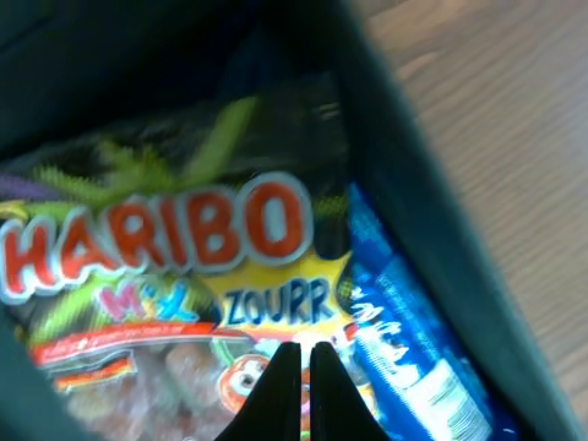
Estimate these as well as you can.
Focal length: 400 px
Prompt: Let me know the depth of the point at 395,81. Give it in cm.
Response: 15.4

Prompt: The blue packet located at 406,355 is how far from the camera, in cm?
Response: 13.6

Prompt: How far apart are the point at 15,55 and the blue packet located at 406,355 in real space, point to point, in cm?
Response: 17.2

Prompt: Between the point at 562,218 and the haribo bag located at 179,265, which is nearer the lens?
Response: haribo bag located at 179,265

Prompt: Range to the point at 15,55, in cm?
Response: 14.1

